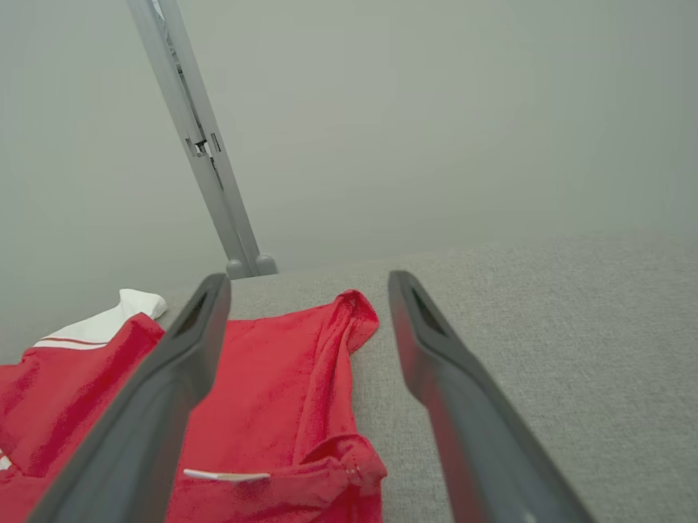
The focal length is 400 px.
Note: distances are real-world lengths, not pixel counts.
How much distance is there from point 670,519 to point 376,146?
0.624 metres

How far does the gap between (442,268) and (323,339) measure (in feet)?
0.538

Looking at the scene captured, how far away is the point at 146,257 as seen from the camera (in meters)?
0.844

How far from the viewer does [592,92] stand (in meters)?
0.677

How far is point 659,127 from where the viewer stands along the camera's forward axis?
70.6 cm

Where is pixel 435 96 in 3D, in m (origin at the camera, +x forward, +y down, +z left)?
(0.681, -0.277, -0.144)

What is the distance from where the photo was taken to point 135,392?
68mm

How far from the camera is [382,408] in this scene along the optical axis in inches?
11.01

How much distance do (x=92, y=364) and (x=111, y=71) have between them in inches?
22.79

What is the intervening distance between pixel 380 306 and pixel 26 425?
0.327m

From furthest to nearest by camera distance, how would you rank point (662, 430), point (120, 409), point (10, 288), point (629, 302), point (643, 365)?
point (10, 288), point (629, 302), point (643, 365), point (662, 430), point (120, 409)

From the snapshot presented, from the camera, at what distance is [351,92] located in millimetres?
675

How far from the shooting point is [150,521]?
2.34 inches

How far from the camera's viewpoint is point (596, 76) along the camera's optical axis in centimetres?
66.5

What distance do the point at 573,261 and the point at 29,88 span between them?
91.9 centimetres

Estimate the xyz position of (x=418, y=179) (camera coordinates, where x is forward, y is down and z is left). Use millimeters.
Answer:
(754, -151, -126)

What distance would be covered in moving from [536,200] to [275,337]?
61.0 cm

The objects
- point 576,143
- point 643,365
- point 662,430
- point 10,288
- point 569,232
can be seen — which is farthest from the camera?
point 10,288

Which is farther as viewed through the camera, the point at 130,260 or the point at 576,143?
the point at 130,260

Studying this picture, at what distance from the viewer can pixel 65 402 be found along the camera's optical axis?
297 millimetres

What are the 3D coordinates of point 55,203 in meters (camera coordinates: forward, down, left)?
(0.777, -0.127, 0.634)

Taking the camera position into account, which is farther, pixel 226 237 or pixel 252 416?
pixel 226 237

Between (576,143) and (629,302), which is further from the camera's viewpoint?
(576,143)
